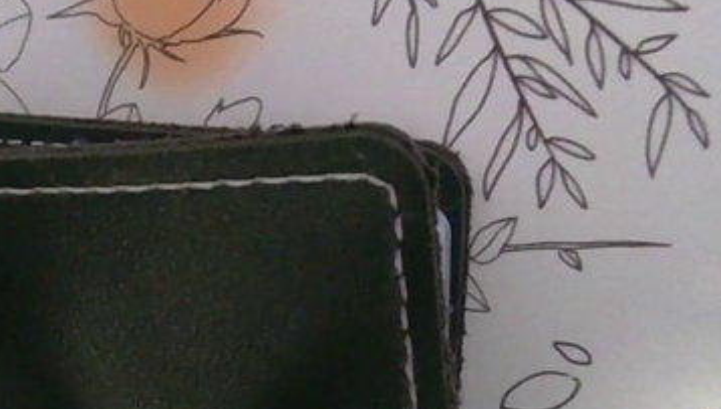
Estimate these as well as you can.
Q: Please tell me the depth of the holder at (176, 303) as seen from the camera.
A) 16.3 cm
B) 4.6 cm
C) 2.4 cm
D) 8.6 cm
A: D)
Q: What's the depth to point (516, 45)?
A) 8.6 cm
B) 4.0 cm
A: A)
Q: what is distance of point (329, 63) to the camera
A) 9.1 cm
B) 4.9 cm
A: A)
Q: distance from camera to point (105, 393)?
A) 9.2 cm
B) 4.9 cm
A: A)
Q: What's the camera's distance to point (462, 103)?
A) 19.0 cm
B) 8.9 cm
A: B)
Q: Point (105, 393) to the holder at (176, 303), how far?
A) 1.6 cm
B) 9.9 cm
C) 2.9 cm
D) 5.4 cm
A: A)
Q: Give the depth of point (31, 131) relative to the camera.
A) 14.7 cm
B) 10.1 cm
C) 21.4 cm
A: B)
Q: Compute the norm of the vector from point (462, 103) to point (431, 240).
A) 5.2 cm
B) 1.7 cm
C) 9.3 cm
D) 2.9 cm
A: B)
